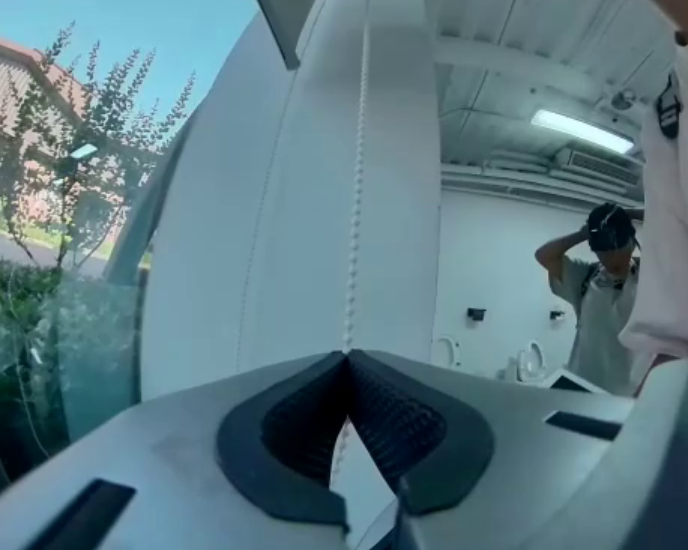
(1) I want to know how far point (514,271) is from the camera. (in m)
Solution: 2.32
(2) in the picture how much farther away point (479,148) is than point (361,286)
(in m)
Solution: 1.84
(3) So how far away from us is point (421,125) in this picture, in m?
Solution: 0.22
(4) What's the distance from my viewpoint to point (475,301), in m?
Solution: 2.35
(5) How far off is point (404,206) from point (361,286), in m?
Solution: 0.09
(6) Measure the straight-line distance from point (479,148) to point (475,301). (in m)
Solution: 1.71
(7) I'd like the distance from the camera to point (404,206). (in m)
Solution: 0.22
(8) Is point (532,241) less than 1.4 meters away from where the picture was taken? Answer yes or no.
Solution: no
